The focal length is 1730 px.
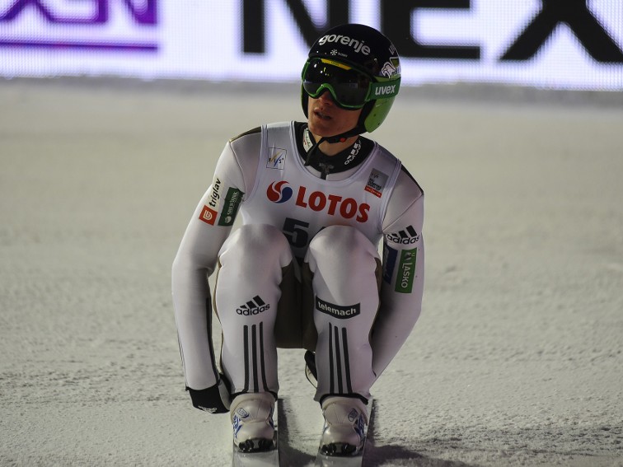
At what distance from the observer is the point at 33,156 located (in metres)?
13.9

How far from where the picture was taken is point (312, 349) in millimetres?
4629

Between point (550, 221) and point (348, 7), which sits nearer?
point (550, 221)

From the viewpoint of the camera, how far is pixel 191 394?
447cm

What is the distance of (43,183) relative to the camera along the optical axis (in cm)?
1206

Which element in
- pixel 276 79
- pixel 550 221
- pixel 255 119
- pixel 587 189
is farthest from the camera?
pixel 276 79

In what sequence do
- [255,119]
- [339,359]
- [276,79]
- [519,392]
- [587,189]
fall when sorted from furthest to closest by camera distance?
1. [276,79]
2. [255,119]
3. [587,189]
4. [519,392]
5. [339,359]

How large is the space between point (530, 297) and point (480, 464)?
3331 mm

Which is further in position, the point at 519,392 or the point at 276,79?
the point at 276,79

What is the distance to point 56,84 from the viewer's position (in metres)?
21.5

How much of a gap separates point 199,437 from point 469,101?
1703cm

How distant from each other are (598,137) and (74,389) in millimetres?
12466

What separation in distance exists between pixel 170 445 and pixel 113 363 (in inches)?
52.0

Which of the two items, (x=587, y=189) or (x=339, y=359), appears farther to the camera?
(x=587, y=189)

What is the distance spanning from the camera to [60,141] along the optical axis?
49.8 ft

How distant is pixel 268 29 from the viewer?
2106cm

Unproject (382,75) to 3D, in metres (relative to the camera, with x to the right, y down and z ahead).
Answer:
(0.18, -0.39, 4.30)

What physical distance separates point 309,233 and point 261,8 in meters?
16.9

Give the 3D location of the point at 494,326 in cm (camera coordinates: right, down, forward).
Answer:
(72, 37, 679)

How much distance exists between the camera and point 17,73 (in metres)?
21.6

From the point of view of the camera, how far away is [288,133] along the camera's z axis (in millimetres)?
4488

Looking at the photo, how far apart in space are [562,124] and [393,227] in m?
14.5

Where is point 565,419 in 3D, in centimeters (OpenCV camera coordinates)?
(72, 53, 492)
